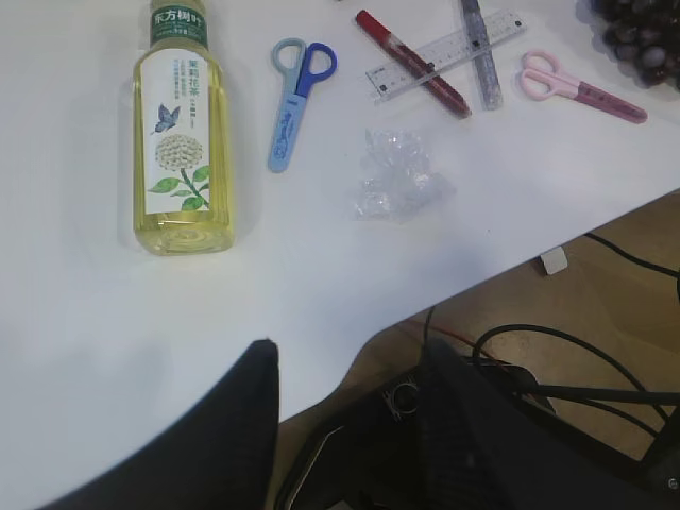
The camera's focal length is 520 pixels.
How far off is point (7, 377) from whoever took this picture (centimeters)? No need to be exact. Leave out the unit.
33

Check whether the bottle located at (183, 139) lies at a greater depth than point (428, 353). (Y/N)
Y

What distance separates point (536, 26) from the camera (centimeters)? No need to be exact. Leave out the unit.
50

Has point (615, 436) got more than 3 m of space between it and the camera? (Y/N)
N

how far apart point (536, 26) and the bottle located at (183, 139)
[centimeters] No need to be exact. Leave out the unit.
35

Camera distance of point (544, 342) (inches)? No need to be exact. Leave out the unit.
48

